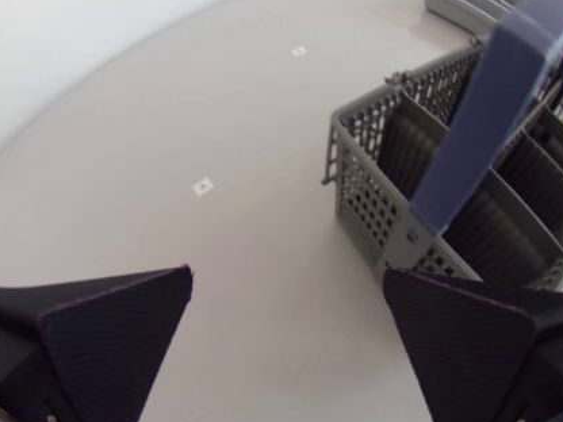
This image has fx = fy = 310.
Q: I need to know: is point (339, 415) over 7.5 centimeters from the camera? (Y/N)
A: Y
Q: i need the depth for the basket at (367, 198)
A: About 17.3 centimeters
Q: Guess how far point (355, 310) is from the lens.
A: About 22.2 centimeters
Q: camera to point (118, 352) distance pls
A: About 6.4 centimeters
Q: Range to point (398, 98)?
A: About 17.3 centimeters
